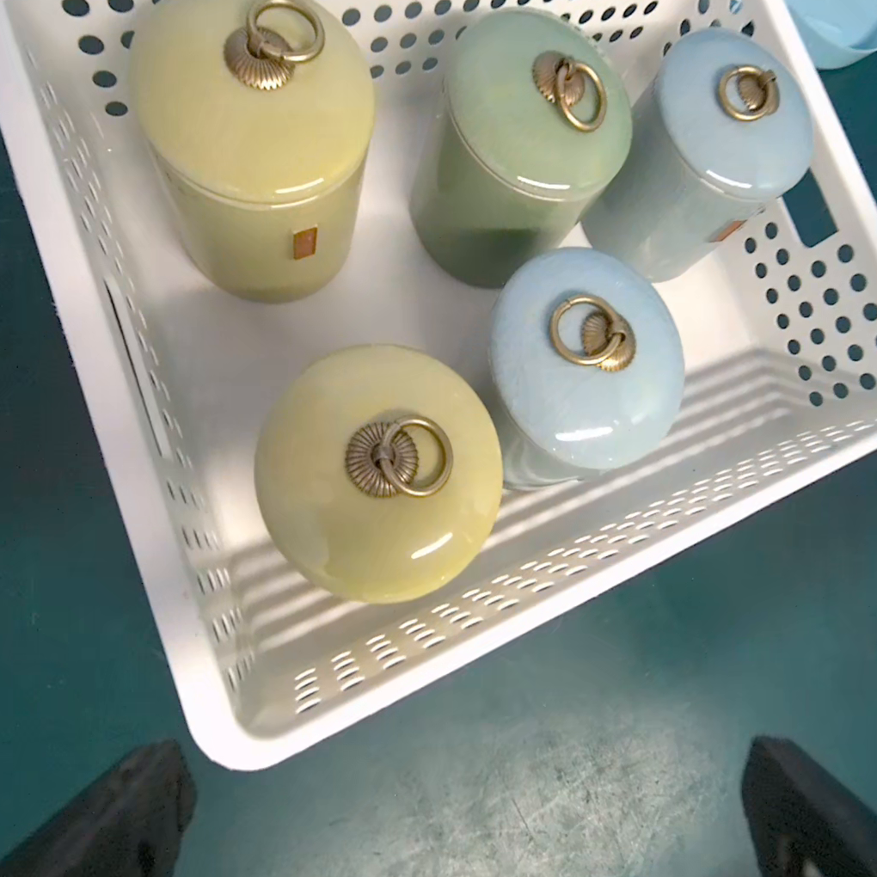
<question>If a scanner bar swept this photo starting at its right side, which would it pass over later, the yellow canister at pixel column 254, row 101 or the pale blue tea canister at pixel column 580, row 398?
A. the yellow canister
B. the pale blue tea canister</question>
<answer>A</answer>
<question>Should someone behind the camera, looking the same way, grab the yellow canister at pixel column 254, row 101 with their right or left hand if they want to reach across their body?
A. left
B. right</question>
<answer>B</answer>
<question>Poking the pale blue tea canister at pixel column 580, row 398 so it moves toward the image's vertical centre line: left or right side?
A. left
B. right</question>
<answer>B</answer>
